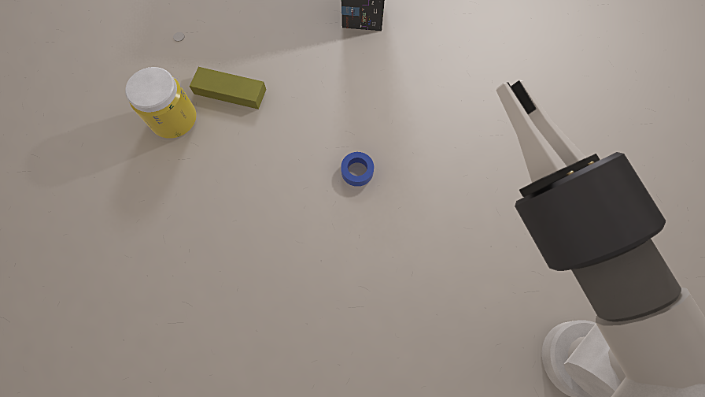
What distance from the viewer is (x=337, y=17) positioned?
79.9cm

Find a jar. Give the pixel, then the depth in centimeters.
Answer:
(160,102), 62.5 centimeters

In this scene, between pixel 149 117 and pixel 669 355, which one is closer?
pixel 669 355

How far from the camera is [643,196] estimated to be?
268 mm

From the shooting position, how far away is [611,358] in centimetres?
47.3

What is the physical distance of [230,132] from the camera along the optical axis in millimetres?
715

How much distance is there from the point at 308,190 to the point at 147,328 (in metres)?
0.309

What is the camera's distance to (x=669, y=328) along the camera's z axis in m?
0.258

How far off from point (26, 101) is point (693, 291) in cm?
112.3

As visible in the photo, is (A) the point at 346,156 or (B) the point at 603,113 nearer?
(A) the point at 346,156

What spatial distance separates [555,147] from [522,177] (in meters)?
0.394

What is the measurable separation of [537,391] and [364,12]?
0.660m

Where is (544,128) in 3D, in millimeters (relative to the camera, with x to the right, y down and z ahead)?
(144, -52, 317)

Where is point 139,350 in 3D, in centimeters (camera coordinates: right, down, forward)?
(-30.1, 21.5, 59.6)

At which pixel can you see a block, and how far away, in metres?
(228, 87), 0.717 metres

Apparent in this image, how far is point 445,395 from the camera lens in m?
0.576

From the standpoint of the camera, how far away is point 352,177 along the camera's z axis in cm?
66.6

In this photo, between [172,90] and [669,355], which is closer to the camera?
[669,355]

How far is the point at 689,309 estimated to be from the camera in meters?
0.261
